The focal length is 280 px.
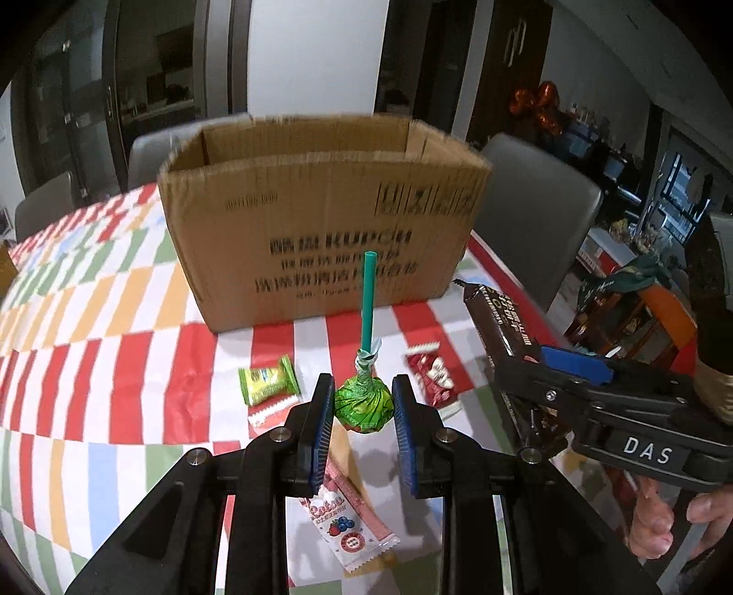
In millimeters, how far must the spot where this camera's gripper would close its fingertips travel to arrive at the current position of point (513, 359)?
79

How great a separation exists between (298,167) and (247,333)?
0.498ft

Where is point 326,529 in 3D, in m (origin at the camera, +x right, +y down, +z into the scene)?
(-0.022, 0.134, 0.134)

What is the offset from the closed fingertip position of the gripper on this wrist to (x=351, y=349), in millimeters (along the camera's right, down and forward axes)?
(-10, -3, 104)

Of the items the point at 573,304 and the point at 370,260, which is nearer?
the point at 370,260

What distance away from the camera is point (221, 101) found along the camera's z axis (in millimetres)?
953

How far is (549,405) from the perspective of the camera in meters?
0.102

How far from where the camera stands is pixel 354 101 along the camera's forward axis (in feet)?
3.420

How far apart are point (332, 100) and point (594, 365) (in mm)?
1360

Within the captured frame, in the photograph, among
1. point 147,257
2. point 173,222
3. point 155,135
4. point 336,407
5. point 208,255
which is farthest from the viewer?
point 155,135

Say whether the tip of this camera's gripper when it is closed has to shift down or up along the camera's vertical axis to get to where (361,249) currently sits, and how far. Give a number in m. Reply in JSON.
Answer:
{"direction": "up", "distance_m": 0.080}

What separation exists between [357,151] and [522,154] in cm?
55.3

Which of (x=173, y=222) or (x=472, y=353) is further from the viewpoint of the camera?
(x=472, y=353)

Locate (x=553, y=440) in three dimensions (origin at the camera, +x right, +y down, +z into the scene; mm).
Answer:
(101, 69, 113)

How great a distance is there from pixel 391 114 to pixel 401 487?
357.2 cm

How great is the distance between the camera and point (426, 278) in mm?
251

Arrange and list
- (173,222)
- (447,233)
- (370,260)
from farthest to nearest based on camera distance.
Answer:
1. (447,233)
2. (173,222)
3. (370,260)

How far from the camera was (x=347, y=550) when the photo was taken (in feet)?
0.412

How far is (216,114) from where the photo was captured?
1019 millimetres

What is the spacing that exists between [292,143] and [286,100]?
1.078m

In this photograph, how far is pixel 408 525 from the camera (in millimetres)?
144

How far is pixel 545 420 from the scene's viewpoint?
119 mm

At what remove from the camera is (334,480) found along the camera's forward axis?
15.4cm

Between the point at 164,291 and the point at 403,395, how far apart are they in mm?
285

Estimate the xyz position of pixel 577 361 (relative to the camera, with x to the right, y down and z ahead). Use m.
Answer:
(0.137, 0.032, 0.140)

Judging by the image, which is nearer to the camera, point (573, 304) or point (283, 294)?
point (283, 294)

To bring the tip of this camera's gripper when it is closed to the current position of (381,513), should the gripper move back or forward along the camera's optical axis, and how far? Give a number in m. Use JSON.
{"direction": "forward", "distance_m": 0.019}
